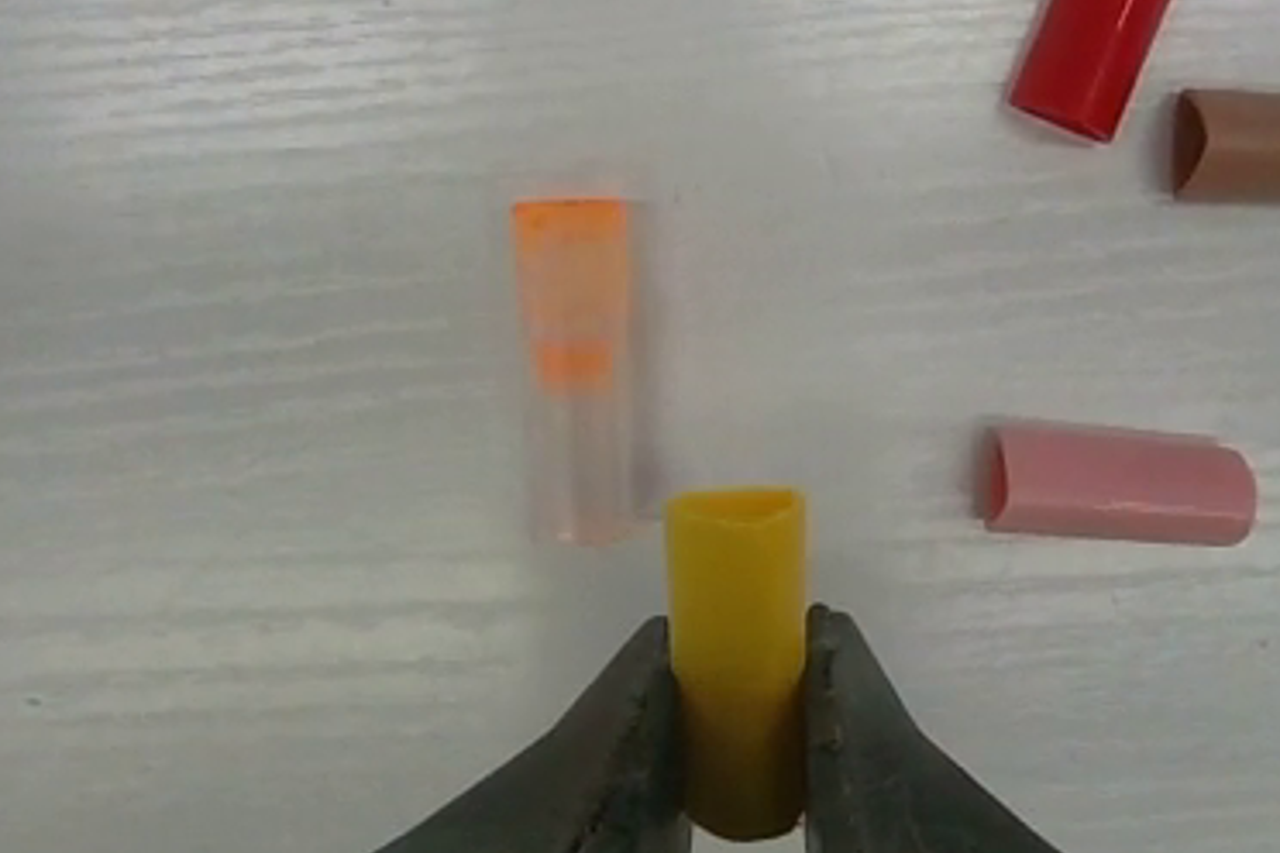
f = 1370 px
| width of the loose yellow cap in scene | 0.5 in. |
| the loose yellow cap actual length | 1.3 in. |
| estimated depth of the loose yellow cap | 4.8 in. |
